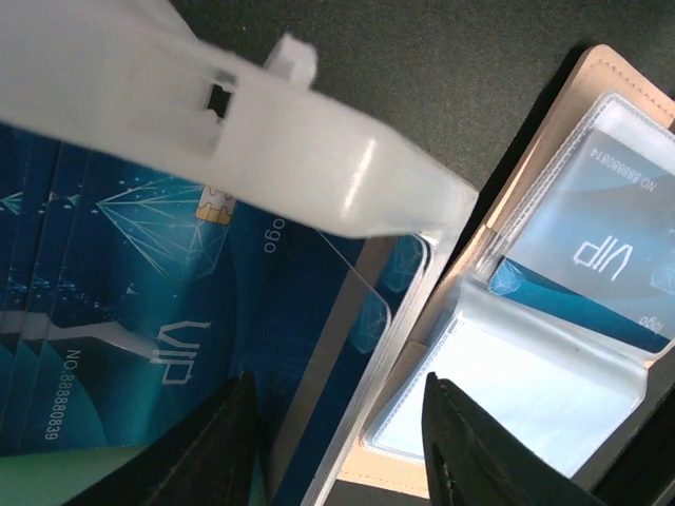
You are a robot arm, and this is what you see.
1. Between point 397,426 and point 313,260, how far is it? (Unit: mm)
Straight line: 81mm.
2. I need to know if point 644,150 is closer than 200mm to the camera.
Yep
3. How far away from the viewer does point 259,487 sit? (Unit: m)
0.092m.
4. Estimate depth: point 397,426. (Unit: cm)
Around 14.1cm.
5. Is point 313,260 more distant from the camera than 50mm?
Yep
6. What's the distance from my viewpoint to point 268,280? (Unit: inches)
Estimated at 4.1in.
